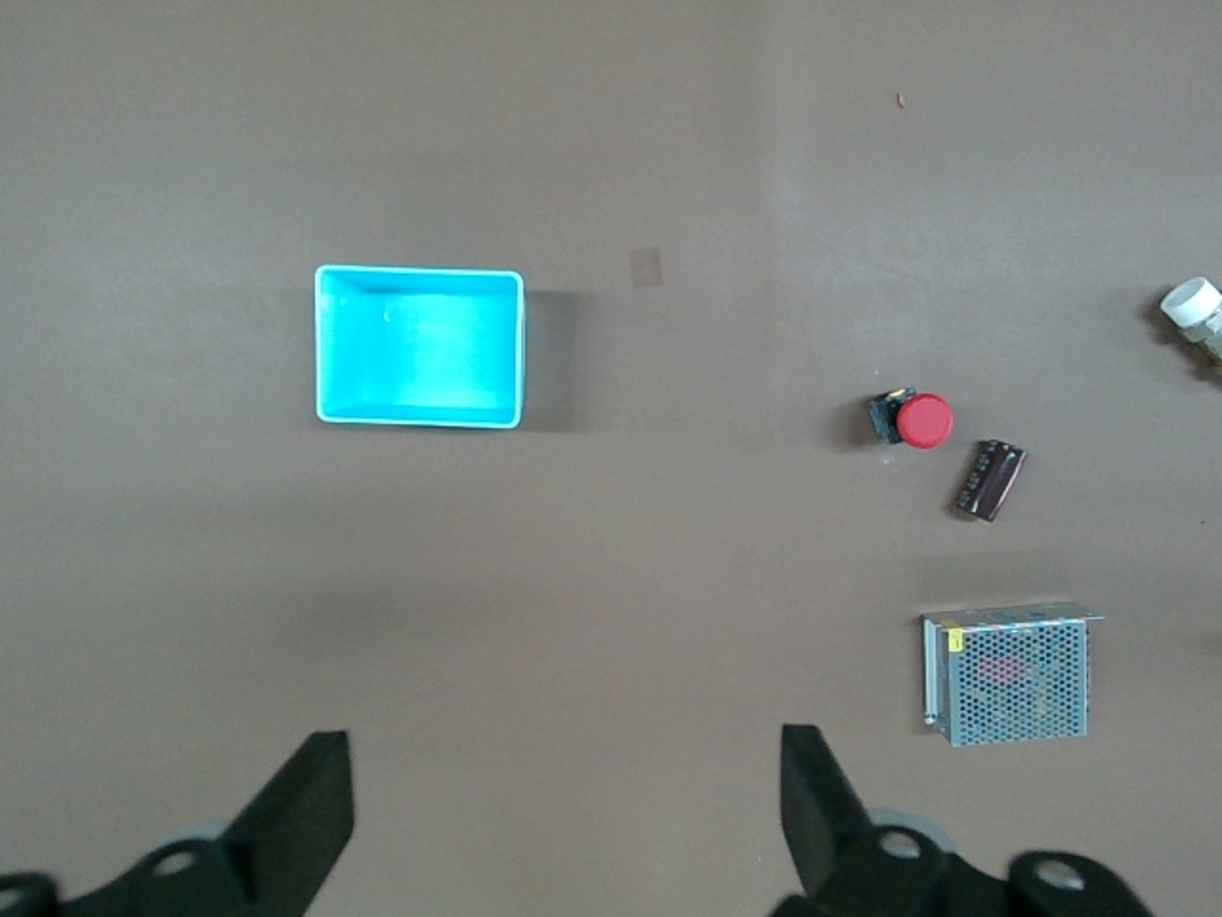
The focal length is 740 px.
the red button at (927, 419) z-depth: 51.3 cm
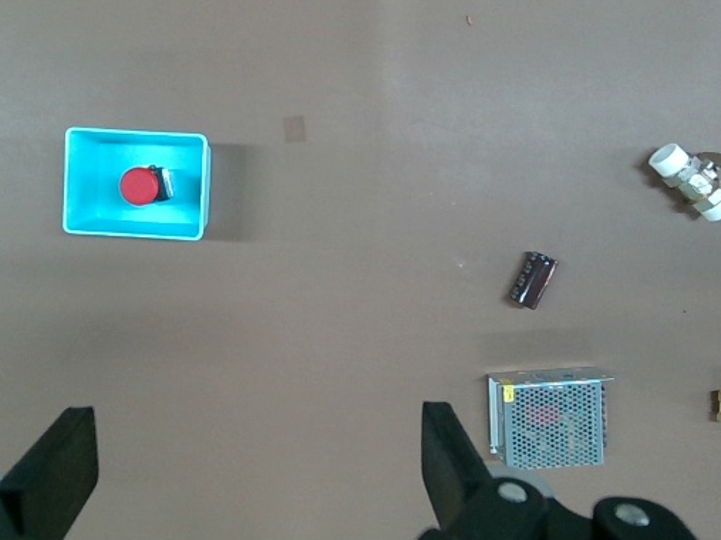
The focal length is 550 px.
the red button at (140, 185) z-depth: 54.9 cm
